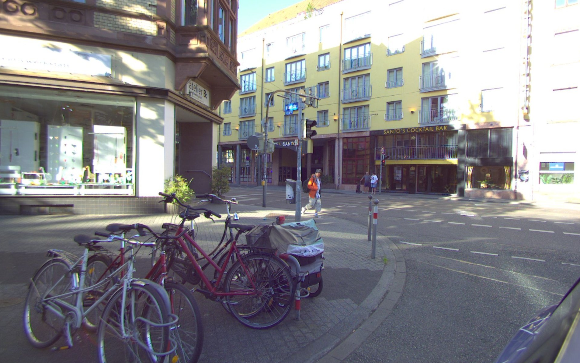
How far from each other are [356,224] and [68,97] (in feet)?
28.7

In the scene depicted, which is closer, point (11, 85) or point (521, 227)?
point (11, 85)

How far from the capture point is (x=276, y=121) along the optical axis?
33466mm

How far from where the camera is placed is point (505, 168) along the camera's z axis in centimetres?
2448

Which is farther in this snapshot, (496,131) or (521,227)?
(496,131)

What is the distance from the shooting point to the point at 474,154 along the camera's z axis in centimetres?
2271

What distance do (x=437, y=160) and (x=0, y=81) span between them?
969 inches

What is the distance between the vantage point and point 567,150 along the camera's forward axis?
1973 centimetres

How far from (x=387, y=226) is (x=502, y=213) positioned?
600 centimetres

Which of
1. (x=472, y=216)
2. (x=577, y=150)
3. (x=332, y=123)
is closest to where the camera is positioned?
(x=472, y=216)

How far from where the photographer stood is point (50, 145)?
8451mm

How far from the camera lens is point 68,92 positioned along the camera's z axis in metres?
8.78

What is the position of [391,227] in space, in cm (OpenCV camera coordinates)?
(286, 125, 857)

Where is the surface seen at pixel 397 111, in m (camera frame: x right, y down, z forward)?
(9.19, -5.75, 25.92)

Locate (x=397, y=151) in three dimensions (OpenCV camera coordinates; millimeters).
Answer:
(9859, -2601, 27656)

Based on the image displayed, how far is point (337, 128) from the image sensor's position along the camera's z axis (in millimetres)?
28941

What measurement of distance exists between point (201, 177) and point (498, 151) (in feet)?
68.9

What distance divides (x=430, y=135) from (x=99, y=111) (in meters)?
22.8

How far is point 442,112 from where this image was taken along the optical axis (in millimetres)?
23737

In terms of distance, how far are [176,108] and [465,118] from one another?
21.3 metres

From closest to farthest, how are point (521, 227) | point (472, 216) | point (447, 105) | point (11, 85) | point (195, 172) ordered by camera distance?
point (11, 85) < point (521, 227) < point (472, 216) < point (195, 172) < point (447, 105)

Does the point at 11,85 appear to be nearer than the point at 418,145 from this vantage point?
Yes

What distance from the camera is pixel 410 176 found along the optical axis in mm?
27413
